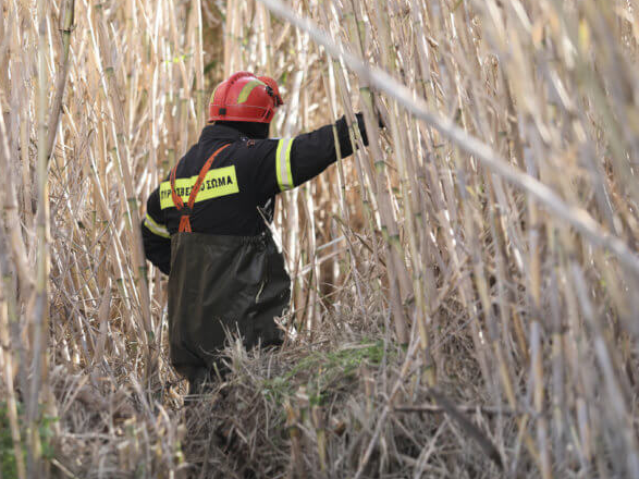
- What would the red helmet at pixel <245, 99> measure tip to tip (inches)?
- 10.7 in
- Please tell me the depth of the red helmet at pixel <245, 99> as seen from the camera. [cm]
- 410.5 cm
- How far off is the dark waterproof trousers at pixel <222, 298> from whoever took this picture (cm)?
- 404.6 cm
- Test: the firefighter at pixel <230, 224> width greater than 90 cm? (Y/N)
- N
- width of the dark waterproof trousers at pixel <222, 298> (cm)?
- 48.6 cm
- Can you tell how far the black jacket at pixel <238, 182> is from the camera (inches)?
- 156.8 in
